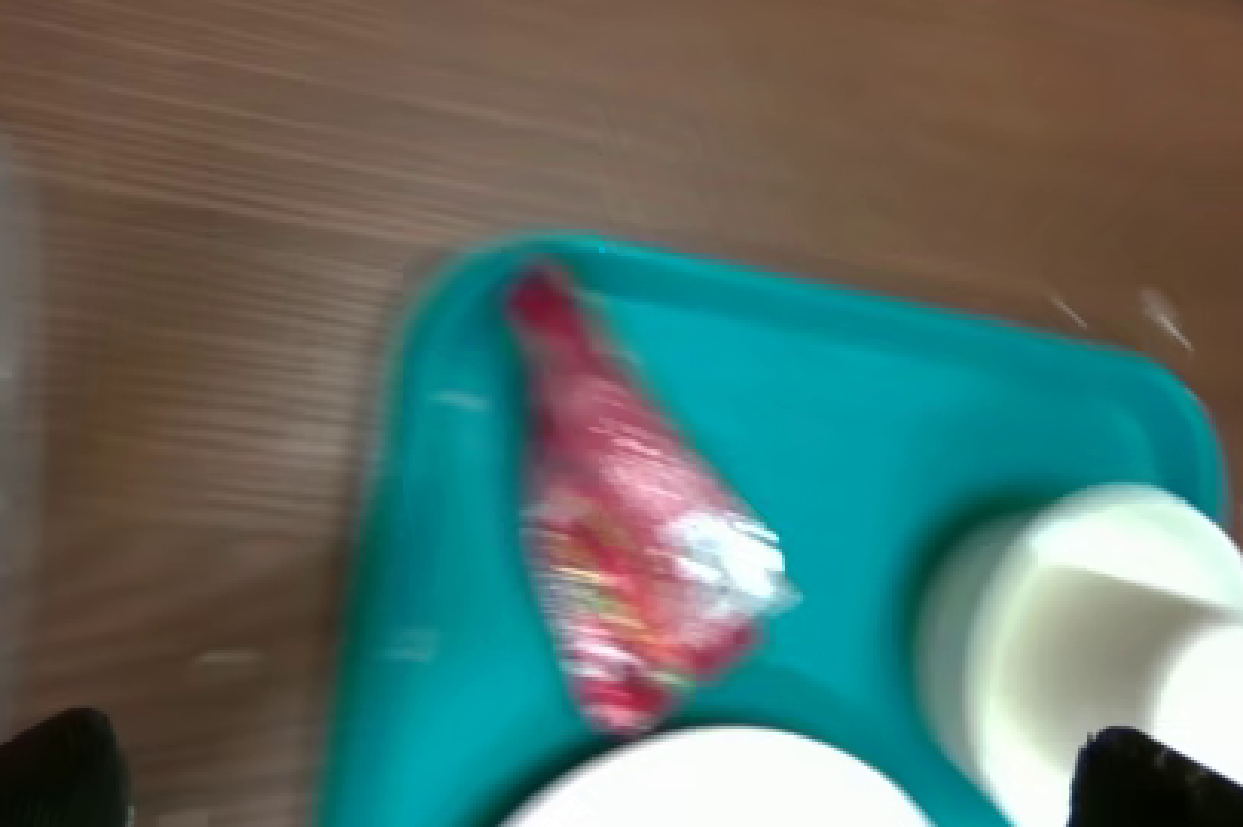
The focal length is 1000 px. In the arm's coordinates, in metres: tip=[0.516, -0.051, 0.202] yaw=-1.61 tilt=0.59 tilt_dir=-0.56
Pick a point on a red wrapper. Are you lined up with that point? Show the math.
Red wrapper: pixel (655, 559)
Spot straight below the gripper: (377, 561)
Gap right in the picture ≈ 0.075 m
Gap up in the picture ≈ 0.002 m
Picture right, in the arm's axes = (cos(yaw), sin(yaw)) = (cos(-1.61), sin(-1.61)) = (-0.039, -0.999)
Picture up, in the arm's axes = (-sin(yaw), cos(yaw)) = (0.999, -0.039)
Move = gap right * picture right + gap up * picture up = 0.075 * (-0.039, -0.999) + 0.002 * (0.999, -0.039) = (-0.001, -0.075) m
New position = tip + move = (0.516, -0.051) + (-0.001, -0.075) = (0.515, -0.126) m
Length of the move = sqrt((-0.001)^2 + (-0.075)^2) = 0.075 m
Lined up (within 0.02 m)? 0.075 >= 0.02, so no
